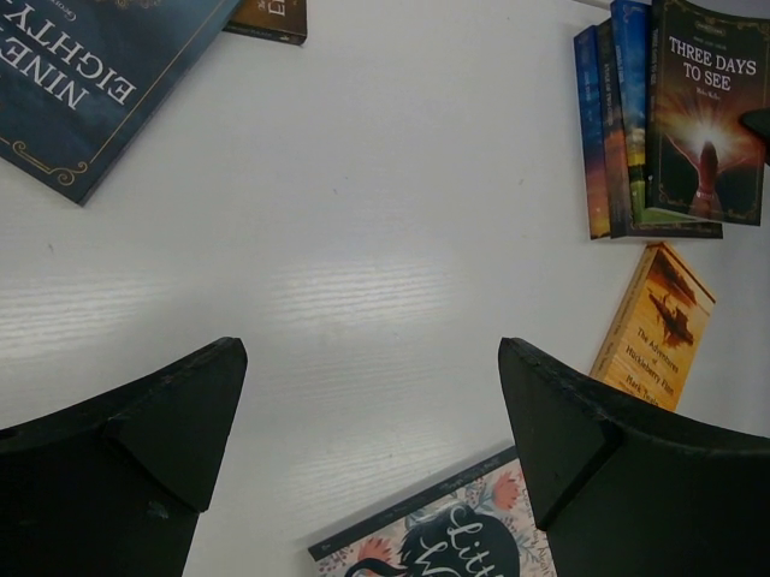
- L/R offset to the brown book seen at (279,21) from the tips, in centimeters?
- 6.8cm to the left
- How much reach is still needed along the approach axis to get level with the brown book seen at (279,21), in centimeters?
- 27.0cm
